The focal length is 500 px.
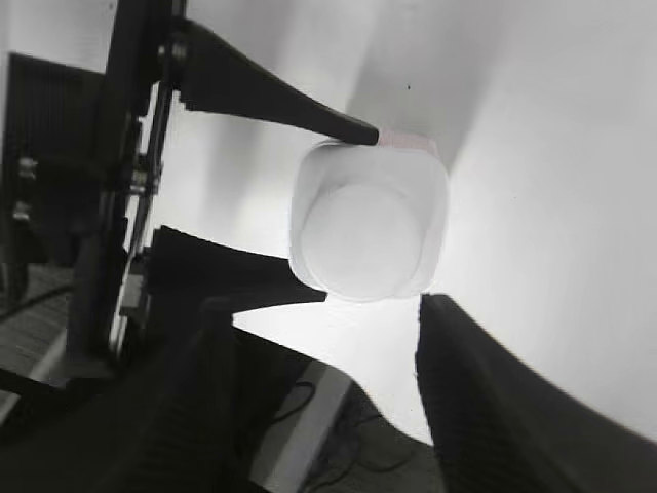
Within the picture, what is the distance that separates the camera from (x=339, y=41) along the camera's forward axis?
10.09 inches

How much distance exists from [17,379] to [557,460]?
56.7 cm

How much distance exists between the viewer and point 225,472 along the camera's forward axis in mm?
444

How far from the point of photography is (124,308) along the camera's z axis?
0.186 m

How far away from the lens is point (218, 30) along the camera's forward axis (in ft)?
0.872

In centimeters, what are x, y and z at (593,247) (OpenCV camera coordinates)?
(13.6, 1.0, 26.2)

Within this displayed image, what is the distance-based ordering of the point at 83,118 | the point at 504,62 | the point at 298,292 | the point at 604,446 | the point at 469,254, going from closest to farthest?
the point at 604,446, the point at 83,118, the point at 298,292, the point at 504,62, the point at 469,254

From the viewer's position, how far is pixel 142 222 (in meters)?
0.180

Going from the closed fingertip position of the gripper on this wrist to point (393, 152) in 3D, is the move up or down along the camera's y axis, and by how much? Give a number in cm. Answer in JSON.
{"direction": "up", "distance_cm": 5.2}

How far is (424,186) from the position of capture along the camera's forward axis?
170 mm

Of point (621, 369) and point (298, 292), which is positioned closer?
point (298, 292)

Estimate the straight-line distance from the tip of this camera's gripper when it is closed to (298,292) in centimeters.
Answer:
7.7

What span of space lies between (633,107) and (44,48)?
0.310m

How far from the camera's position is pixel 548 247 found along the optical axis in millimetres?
267

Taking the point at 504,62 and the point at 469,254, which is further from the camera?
the point at 469,254

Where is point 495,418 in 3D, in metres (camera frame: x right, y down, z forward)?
(0.024, 0.028, 0.074)

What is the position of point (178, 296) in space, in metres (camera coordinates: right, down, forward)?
(-0.053, 0.023, 0.174)

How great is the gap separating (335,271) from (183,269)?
0.061 m

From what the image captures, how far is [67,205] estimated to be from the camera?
0.138 meters

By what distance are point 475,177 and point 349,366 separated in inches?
5.40

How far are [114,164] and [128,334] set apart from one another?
8.0 cm

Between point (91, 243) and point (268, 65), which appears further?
point (268, 65)

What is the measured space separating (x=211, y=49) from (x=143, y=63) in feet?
0.068

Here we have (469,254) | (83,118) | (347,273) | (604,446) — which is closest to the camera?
(604,446)

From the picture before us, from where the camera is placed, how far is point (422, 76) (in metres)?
0.254

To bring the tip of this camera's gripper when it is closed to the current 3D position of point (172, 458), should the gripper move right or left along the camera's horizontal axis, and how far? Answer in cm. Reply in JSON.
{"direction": "left", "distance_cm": 2.3}

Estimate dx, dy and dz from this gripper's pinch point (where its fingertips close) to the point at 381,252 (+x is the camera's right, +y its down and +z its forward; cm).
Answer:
(1.7, -1.8, 3.4)
